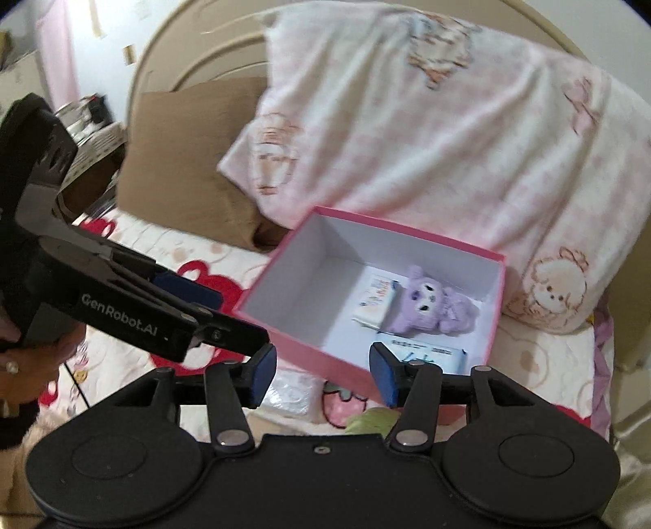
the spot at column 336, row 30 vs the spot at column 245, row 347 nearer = spot at column 245, row 347
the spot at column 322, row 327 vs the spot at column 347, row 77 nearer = spot at column 347, row 77
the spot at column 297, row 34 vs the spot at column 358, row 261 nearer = spot at column 297, row 34
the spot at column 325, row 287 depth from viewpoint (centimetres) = 48.0
